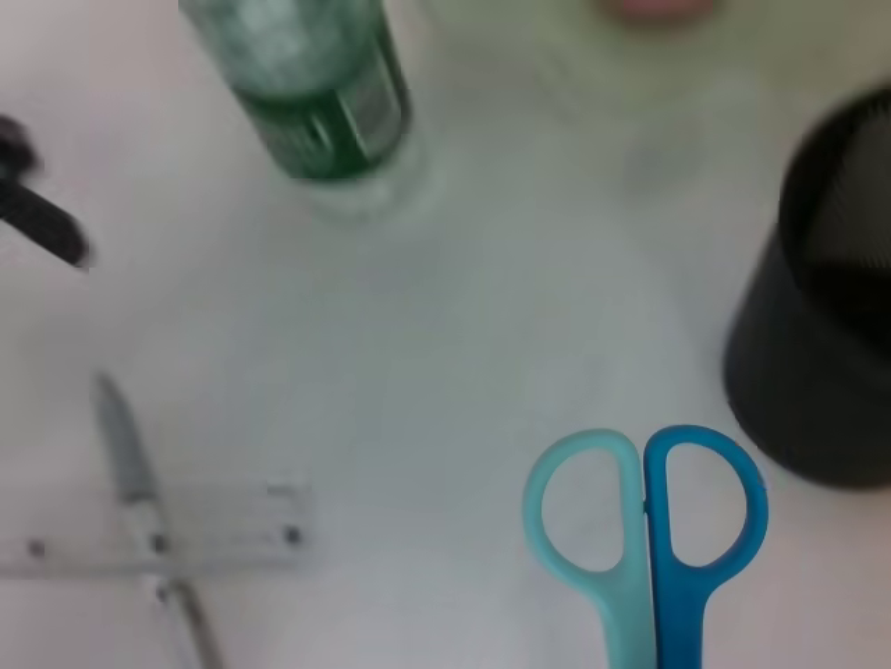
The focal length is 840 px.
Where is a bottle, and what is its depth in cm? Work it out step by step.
Position in the image: (311, 68)
Endpoints: (252, 121), (391, 36)
Size in the image = sqrt((391 - 252)^2 + (121 - 36)^2) = 163 px
True size: about 5.4 cm
Distance = focal length * true size / size in the image = 840 * 5.4 / 163 = 27.8 cm
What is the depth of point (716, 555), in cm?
27.8
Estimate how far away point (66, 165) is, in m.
0.365
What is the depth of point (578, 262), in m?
0.319
